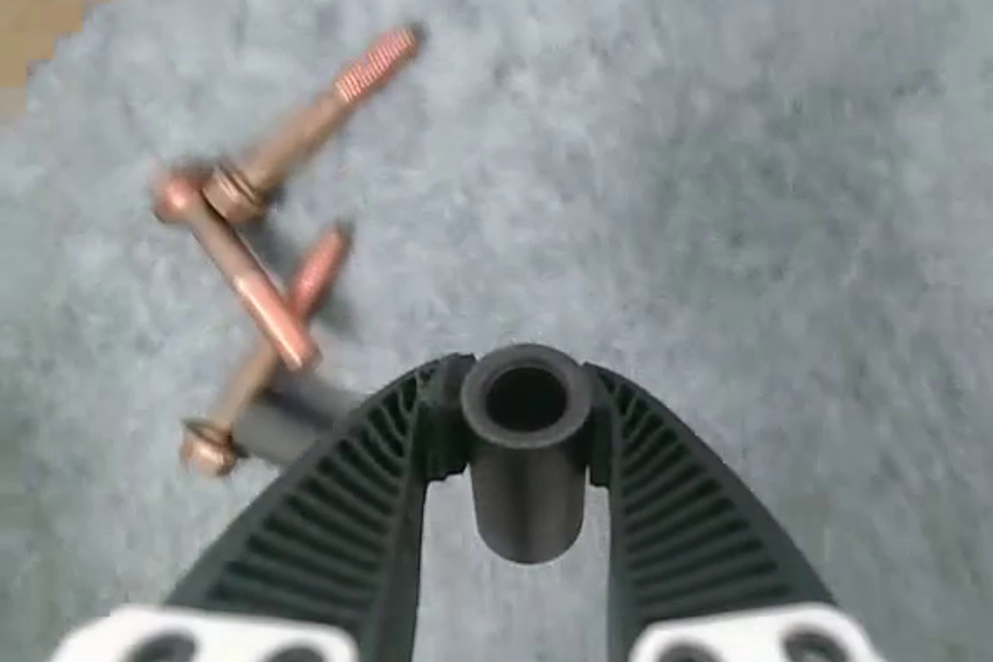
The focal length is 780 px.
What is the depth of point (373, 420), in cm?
10.7
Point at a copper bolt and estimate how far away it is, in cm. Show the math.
Position in the image: (239, 189)
Endpoints: (217, 212), (400, 28)
Span in the image = sqrt((400 - 217)^2 + (212 - 28)^2) = 260 px
Physical span: about 7.4 cm
Distance from the camera = focal length * physical span / span in the image = 780 * 7.4 / 260 = 22.2 cm
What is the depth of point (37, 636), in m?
0.23
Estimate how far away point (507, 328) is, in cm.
21.9
